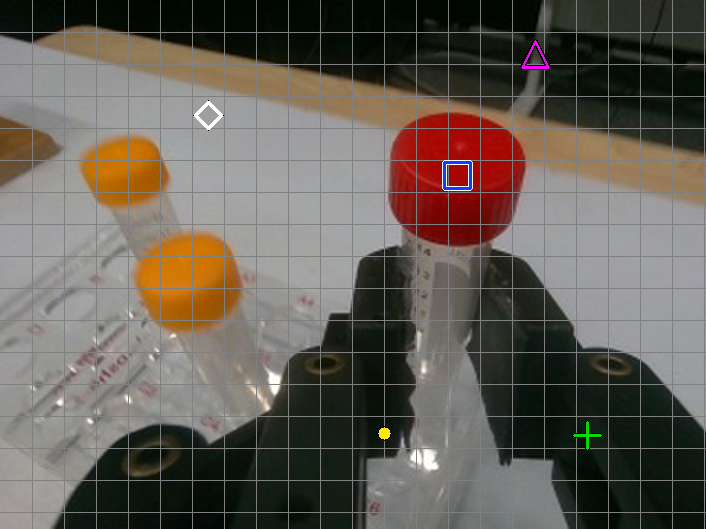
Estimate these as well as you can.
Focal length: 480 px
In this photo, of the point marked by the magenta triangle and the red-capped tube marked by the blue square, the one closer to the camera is the red-capped tube marked by the blue square.
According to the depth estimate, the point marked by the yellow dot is 8 centimetres from the camera.
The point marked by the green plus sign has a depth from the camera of 6 centimetres.
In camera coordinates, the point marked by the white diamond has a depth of 40 centimetres.
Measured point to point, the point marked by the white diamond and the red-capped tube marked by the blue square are 38 centimetres apart.
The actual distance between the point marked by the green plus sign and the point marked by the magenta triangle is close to 168 centimetres.
